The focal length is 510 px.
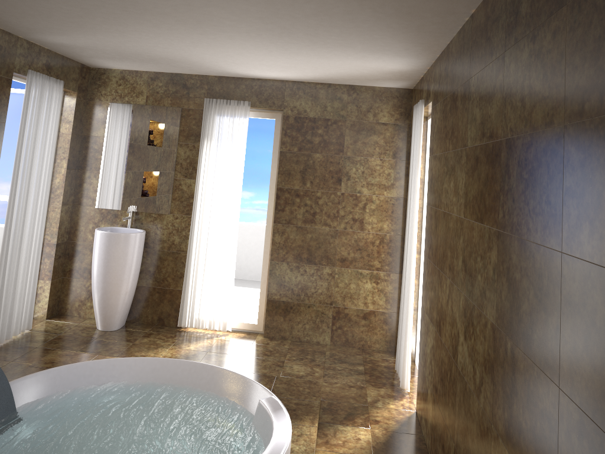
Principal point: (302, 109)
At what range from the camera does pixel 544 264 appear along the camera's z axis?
60.4 inches

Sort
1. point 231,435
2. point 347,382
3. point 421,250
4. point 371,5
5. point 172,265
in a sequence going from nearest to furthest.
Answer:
point 371,5 → point 231,435 → point 347,382 → point 421,250 → point 172,265

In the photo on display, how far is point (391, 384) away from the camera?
4008mm

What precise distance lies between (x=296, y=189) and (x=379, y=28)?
7.75ft

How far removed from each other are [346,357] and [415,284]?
890 mm

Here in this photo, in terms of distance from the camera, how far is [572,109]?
142 centimetres

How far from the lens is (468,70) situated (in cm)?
272

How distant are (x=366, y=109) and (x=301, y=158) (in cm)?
82

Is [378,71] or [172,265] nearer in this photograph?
[378,71]

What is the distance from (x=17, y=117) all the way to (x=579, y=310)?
203 inches

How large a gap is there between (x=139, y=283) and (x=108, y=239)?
66 cm

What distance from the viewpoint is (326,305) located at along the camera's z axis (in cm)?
486

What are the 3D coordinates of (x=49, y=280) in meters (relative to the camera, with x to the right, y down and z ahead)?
(-2.43, 1.64, 4.91)

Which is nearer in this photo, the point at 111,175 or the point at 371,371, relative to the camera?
the point at 371,371

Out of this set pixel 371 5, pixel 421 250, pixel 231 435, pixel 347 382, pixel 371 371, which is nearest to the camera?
pixel 371 5

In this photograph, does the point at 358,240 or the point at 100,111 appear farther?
the point at 100,111

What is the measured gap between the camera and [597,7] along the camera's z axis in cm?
132

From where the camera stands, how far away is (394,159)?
499 cm

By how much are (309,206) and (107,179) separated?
2078mm

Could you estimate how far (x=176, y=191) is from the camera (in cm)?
512

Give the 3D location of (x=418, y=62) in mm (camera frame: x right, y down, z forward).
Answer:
(888, -362, 3928)

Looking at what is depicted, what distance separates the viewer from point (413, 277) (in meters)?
3.97

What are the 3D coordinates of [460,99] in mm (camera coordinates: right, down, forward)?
(884, -55, 2856)
